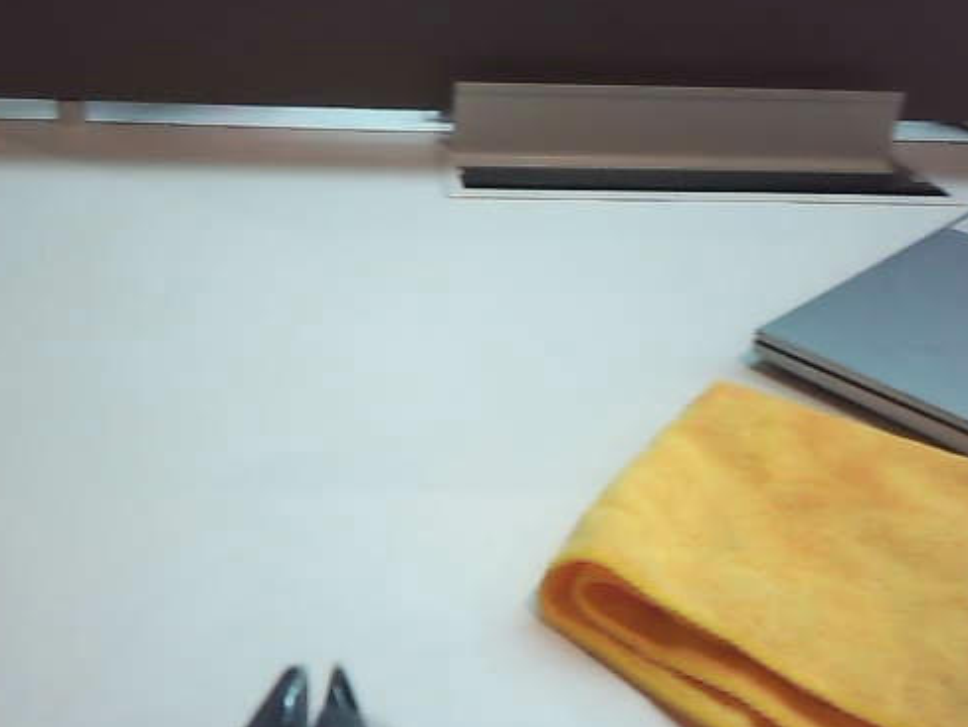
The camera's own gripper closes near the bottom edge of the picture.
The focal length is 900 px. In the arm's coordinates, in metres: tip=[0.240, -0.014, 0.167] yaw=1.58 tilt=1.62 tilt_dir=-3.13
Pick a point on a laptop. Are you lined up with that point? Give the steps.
Laptop: pixel (921, 331)
Spot straight below the gripper: below the picture
Gap right in the picture: about 0.266 m
Gap up in the picture: about 0.341 m
Picture right, in the arm's axes = (cos(yaw), sin(yaw)) = (cos(1.58), sin(1.58)) = (-0.009, 1.000)
Picture up, in the arm's axes = (-sin(yaw), cos(yaw)) = (-1.000, -0.009)
Move = gap right * picture right + gap up * picture up = 0.266 * (-0.009, 1.000) + 0.341 * (-1.000, -0.009) = (-0.343, 0.263) m
Target = tip + move = (0.240, -0.014) + (-0.343, 0.263) = (-0.103, 0.249) m
Distance to move = sqrt((-0.343)^2 + 0.263^2) = 0.432 m
Lined up (within 0.02 m)? 0.432 >= 0.02, so no
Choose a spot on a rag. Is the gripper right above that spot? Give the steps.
Rag: pixel (822, 589)
Spot straight below the gripper: below the picture
Gap right in the picture: about 0.152 m
Gap up in the picture: about 0.170 m
Picture right, in the arm's axes = (cos(yaw), sin(yaw)) = (cos(1.58), sin(1.58)) = (-0.009, 1.000)
Picture up, in the arm's axes = (-sin(yaw), cos(yaw)) = (-1.000, -0.009)
Move = gap right * picture right + gap up * picture up = 0.152 * (-0.009, 1.000) + 0.170 * (-1.000, -0.009) = (-0.171, 0.150) m
Target = tip + move = (0.240, -0.014) + (-0.171, 0.150) = (0.069, 0.136) m
Distance to move = sqrt((-0.171)^2 + 0.150^2) = 0.227 m
Lined up (within 0.02 m)? 0.227 >= 0.02, so no
